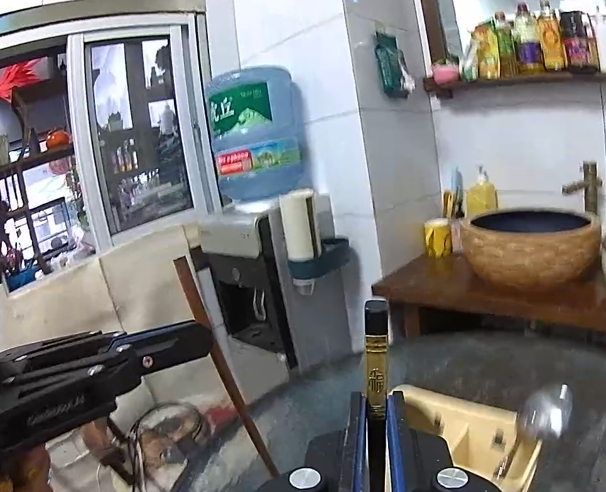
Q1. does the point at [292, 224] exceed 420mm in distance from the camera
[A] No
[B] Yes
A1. B

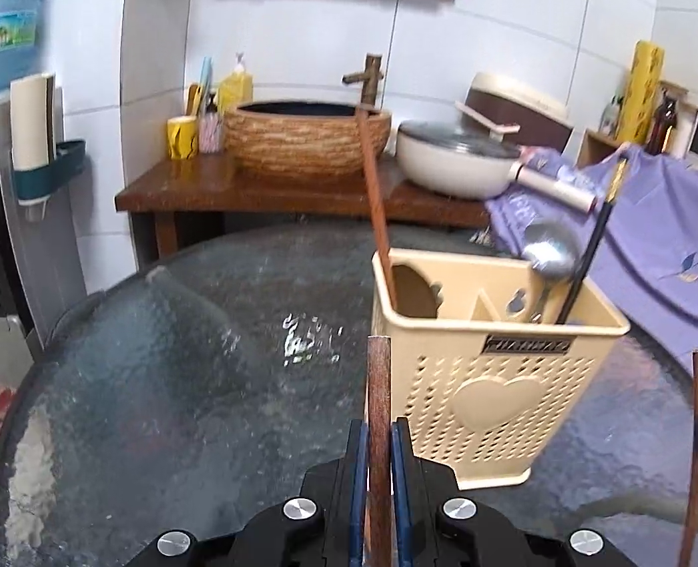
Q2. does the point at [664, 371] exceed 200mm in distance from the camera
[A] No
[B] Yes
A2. B

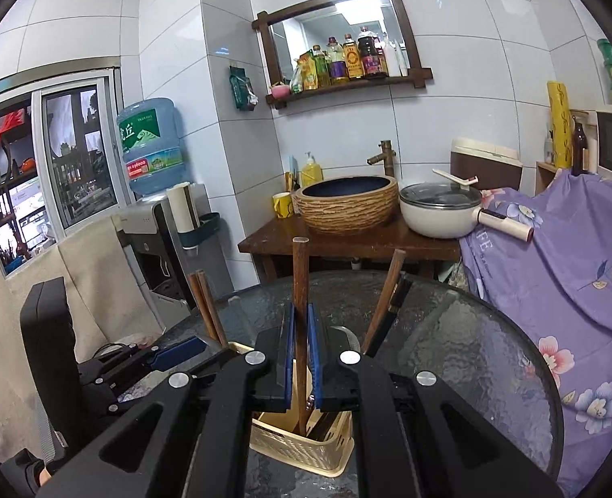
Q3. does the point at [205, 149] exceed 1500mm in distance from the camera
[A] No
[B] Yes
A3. A

